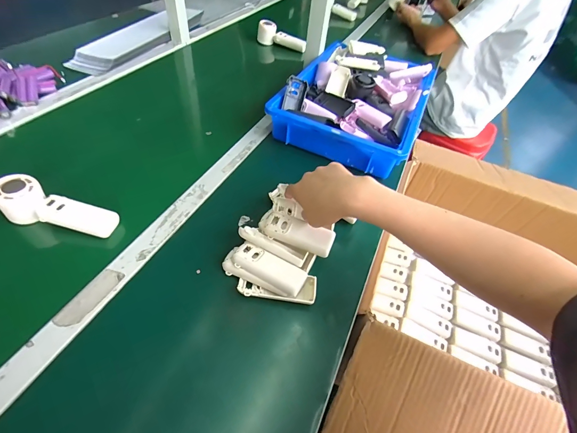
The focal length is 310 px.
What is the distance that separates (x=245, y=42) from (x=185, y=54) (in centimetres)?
62.6

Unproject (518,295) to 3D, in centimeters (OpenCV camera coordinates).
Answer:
(22.1, 7.6, 29.4)

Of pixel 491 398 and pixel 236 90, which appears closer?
pixel 491 398

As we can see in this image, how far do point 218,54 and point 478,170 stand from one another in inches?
51.19

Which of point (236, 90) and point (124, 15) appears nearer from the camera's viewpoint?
point (124, 15)

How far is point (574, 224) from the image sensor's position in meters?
0.634

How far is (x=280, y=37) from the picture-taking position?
0.978 m

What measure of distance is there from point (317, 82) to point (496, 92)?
756 mm

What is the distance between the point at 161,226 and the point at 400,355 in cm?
39.8

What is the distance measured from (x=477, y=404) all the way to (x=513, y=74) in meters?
1.154

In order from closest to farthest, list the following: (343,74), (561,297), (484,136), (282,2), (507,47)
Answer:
(561,297) → (343,74) → (507,47) → (484,136) → (282,2)

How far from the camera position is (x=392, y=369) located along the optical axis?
414 millimetres

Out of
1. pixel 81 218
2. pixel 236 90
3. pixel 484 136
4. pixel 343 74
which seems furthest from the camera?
pixel 236 90

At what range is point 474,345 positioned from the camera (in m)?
0.653

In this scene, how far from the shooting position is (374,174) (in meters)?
0.607

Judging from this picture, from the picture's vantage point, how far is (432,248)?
332 millimetres

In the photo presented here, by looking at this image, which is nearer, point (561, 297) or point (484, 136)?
point (561, 297)

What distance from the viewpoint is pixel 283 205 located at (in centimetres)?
51.2

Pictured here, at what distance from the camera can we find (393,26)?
133.2cm

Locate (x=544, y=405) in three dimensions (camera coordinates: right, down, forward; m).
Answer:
(0.319, 0.234, 0.380)

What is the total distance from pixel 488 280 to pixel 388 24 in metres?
1.374

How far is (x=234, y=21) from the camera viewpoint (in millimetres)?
1134

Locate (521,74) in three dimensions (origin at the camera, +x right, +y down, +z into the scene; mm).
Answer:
(811, -491, 1060)
